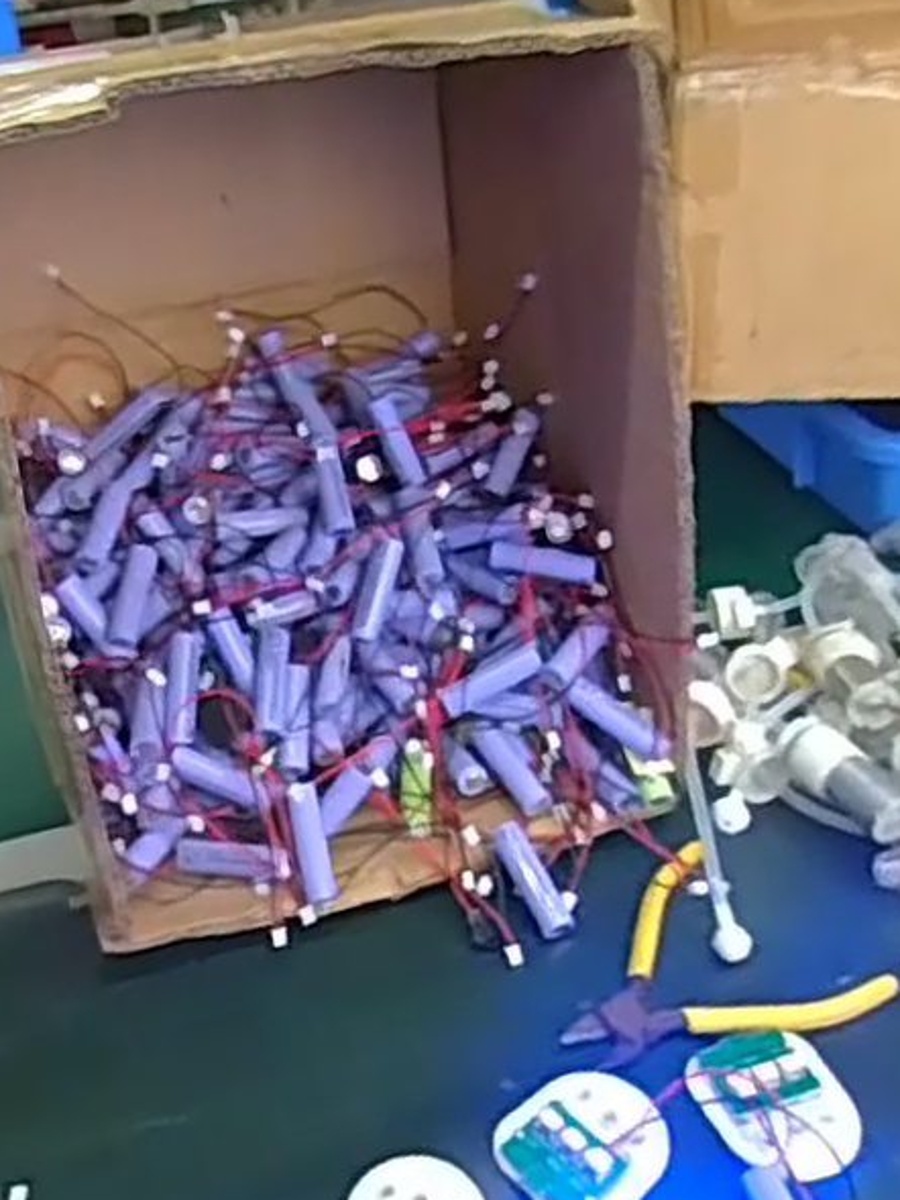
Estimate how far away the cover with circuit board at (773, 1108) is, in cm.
48.5
